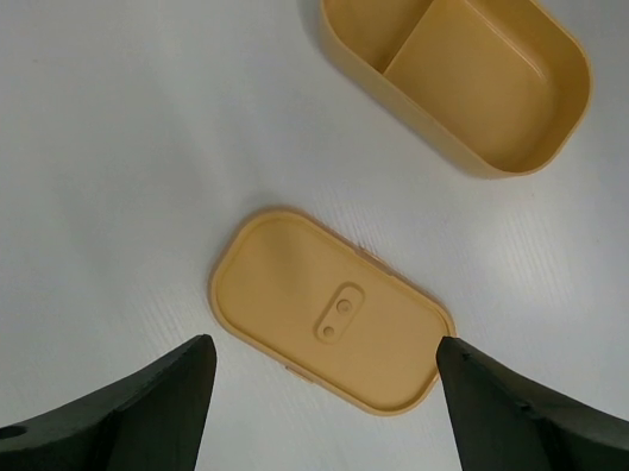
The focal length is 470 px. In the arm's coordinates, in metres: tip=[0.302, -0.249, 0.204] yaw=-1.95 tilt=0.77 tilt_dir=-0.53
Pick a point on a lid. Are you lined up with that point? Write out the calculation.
Lid: pixel (332, 313)
Where the gripper would land if it went straight down: (294, 288)
Offset right in the picture ≈ 0.028 m
Offset up in the picture ≈ -0.018 m
Picture right, in the arm's axes = (cos(yaw), sin(yaw)) = (cos(-1.95), sin(-1.95)) = (-0.370, -0.929)
Picture up, in the arm's axes = (-sin(yaw), cos(yaw)) = (0.929, -0.370)
Move = offset right * picture right + offset up * picture up = 0.028 * (-0.370, -0.929) + (-0.018) * (0.929, -0.370) = (-0.027, -0.019) m
New position = tip + move = (0.302, -0.249) + (-0.027, -0.019) = (0.275, -0.268) m
Distance to move = sqrt((-0.027)^2 + (-0.019)^2) = 0.033 m
Lined up (within 0.02 m)? 0.033 >= 0.02, so no
